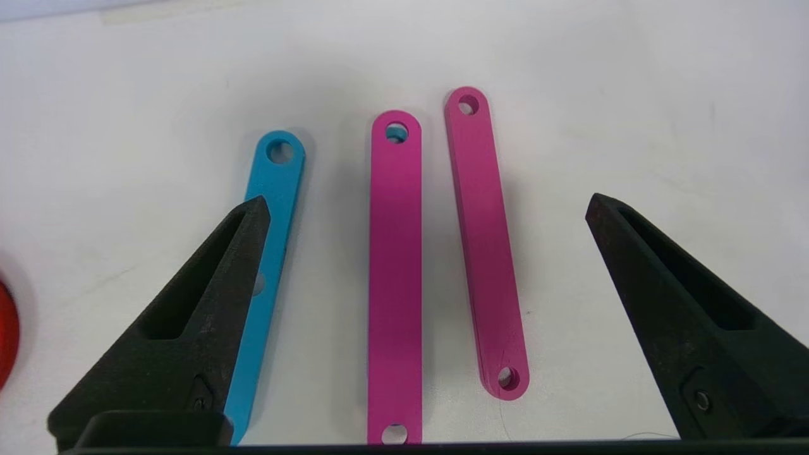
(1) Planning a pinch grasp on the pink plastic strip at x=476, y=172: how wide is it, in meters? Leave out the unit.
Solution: 0.019
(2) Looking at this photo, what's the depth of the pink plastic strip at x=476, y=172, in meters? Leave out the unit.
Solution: 0.170
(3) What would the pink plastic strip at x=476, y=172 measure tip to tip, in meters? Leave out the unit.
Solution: 0.129
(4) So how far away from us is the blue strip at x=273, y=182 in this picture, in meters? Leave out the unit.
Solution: 0.158
